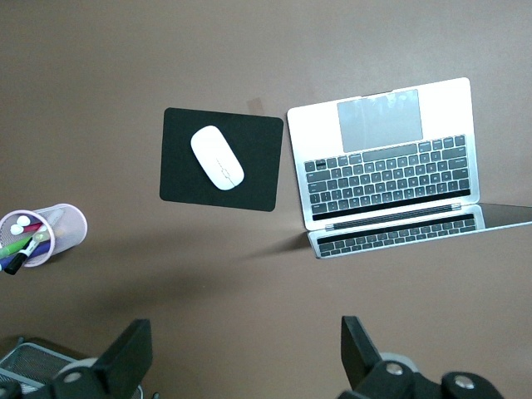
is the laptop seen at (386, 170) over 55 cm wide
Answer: No
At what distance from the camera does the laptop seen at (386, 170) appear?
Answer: 54.5 cm
